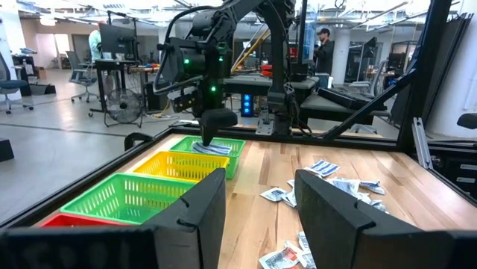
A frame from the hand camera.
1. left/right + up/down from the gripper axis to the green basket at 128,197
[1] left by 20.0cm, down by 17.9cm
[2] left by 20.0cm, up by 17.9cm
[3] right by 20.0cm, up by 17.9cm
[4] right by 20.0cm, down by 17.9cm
1
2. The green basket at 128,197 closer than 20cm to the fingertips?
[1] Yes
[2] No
2
